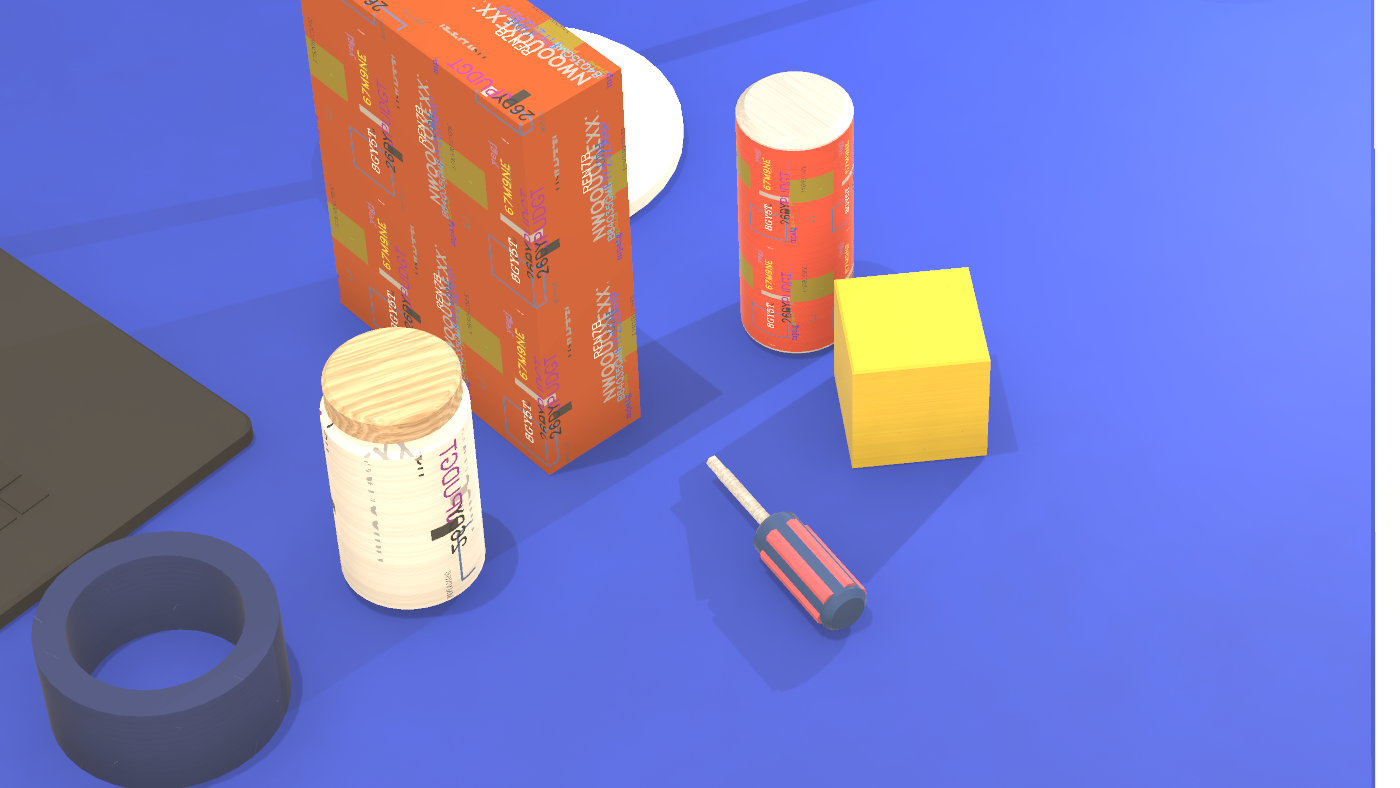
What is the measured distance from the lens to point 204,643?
63.36 inches

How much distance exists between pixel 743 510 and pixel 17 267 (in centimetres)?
38.1

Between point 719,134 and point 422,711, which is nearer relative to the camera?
point 422,711

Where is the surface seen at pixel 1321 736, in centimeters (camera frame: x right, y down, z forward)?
(26.2, 14.4, 155.5)

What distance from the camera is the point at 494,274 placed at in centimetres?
161.6

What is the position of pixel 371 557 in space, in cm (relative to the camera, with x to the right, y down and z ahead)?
(-14.2, 7.1, 159.3)

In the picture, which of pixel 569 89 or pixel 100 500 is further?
pixel 100 500

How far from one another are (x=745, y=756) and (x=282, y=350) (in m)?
0.332

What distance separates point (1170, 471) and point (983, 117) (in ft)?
0.845

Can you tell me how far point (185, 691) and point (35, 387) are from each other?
0.790 feet

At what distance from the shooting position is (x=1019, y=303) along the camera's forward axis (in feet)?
5.733

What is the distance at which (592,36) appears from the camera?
6.132 feet

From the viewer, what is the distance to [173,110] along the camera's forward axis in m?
1.865

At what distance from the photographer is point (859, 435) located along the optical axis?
1.658 metres

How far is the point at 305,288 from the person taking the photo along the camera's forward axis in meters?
1.769

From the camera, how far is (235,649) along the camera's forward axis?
1.542 metres

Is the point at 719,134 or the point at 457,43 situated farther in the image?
the point at 719,134
